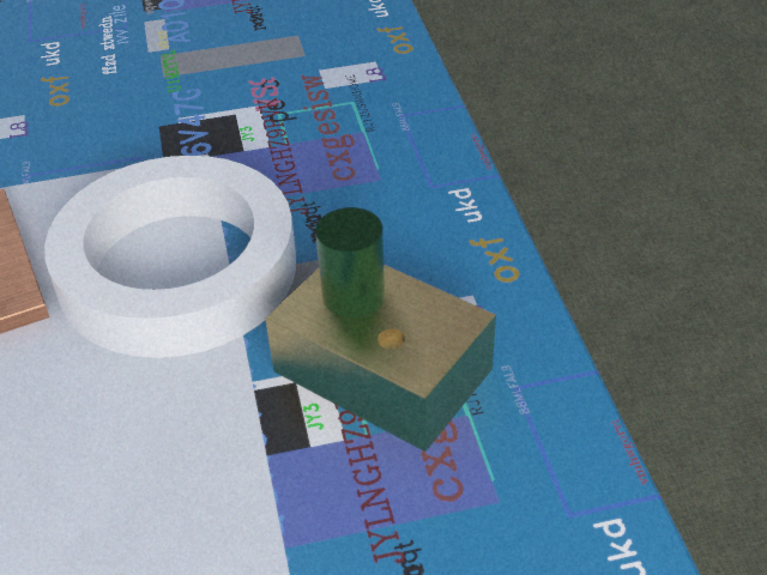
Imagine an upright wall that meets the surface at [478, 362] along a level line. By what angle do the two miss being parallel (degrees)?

0

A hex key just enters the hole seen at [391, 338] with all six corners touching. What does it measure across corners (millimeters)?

11

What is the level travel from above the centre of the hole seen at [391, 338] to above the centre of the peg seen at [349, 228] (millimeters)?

29

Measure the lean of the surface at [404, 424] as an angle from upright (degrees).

0

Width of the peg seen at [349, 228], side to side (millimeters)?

26

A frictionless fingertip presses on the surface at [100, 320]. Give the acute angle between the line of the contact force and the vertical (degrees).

90

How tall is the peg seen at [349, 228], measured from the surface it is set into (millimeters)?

35

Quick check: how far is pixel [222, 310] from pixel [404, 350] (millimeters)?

85

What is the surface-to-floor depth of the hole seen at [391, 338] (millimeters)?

4

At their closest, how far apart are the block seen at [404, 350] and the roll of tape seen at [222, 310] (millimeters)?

22

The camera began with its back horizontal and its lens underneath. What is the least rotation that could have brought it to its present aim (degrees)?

46

